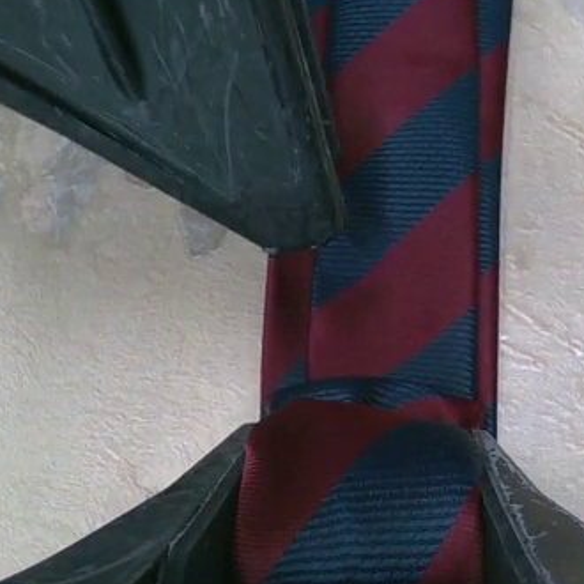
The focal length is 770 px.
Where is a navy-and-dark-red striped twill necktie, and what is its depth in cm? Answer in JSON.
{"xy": [356, 512], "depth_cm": 11.2}
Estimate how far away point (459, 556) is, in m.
0.086
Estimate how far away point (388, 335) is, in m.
0.160
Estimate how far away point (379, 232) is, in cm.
16.5
